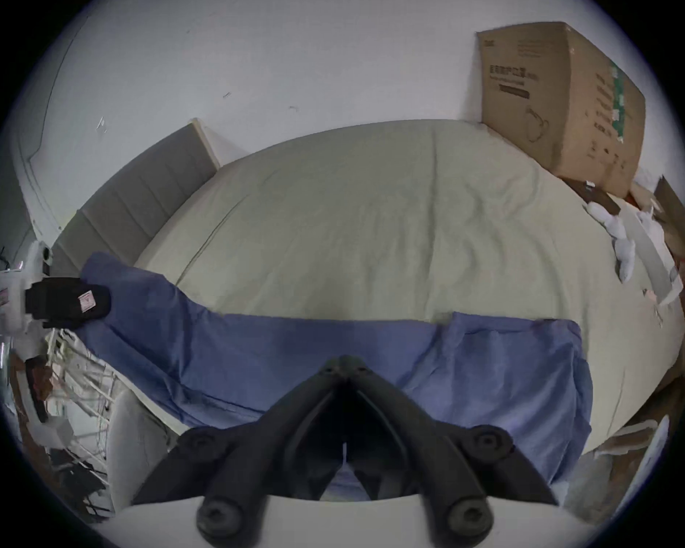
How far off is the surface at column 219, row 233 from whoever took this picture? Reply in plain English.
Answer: From the viewpoint of this photo, the surface at column 219, row 233 is 434 millimetres away.
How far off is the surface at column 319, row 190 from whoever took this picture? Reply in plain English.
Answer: From the viewpoint of this photo, the surface at column 319, row 190 is 435 millimetres away.
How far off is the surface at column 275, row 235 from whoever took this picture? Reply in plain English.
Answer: From the viewpoint of this photo, the surface at column 275, row 235 is 363 millimetres away.
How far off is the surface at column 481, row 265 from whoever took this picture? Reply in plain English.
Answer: From the viewpoint of this photo, the surface at column 481, row 265 is 228 millimetres away.
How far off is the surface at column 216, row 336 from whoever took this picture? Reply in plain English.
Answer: From the viewpoint of this photo, the surface at column 216, row 336 is 242 millimetres away.
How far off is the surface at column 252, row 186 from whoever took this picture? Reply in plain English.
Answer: From the viewpoint of this photo, the surface at column 252, row 186 is 574 millimetres away.
